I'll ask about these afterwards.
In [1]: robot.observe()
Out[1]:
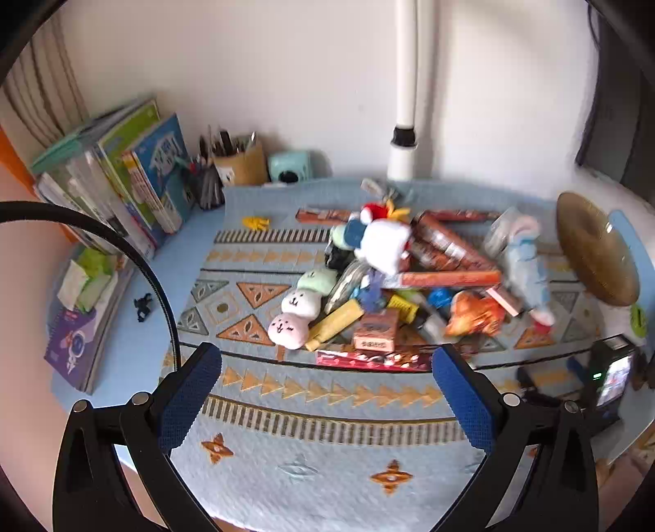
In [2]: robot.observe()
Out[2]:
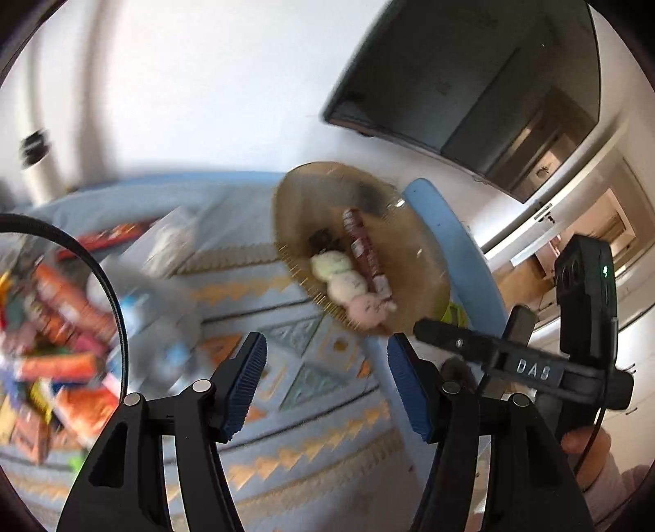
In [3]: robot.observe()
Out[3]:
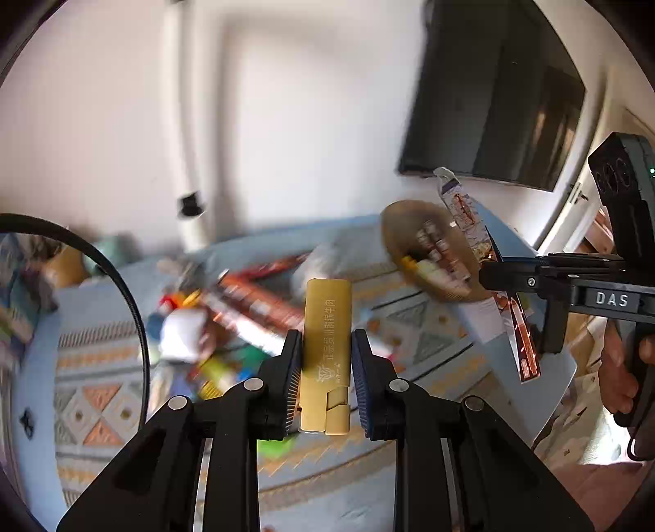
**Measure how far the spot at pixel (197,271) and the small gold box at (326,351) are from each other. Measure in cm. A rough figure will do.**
32

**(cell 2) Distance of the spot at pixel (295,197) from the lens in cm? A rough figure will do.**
33

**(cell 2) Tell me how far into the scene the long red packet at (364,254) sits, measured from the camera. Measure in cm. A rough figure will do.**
36

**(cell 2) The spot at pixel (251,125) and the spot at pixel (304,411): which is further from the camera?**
spot at pixel (251,125)

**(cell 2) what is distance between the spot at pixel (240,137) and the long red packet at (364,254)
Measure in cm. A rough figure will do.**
24

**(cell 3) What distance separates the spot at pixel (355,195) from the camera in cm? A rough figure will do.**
48

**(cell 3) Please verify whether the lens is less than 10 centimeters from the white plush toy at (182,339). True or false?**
False

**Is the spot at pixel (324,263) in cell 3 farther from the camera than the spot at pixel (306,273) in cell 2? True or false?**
True

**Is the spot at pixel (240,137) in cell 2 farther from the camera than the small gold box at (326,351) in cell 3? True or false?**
True

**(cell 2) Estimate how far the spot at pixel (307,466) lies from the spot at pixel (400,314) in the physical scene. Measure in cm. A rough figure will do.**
23

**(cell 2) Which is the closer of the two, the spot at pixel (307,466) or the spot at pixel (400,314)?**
spot at pixel (307,466)

